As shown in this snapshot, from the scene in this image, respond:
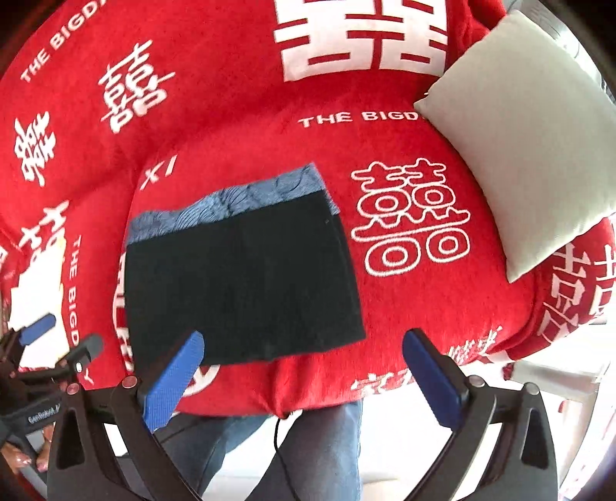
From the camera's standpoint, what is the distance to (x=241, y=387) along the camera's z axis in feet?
0.94

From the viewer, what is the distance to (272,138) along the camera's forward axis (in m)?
0.37

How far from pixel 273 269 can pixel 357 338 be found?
0.10 m

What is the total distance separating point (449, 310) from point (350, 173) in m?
0.24

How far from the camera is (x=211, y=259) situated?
0.818 feet

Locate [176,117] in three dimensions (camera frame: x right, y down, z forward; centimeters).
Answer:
(-23.5, -27.0, 33.7)

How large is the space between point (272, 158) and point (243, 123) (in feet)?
0.39

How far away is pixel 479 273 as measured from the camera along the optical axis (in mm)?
281

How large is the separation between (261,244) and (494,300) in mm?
349

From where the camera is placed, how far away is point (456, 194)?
308mm

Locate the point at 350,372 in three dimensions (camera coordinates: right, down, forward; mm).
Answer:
(64, 145, 286)

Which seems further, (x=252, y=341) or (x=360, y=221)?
(x=360, y=221)

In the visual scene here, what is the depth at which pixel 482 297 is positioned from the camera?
0.28 metres

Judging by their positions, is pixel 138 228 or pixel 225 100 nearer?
pixel 138 228

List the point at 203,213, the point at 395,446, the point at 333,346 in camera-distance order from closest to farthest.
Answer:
the point at 333,346 < the point at 203,213 < the point at 395,446

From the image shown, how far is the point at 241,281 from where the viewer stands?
0.785 feet

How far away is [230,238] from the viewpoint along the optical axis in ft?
0.83
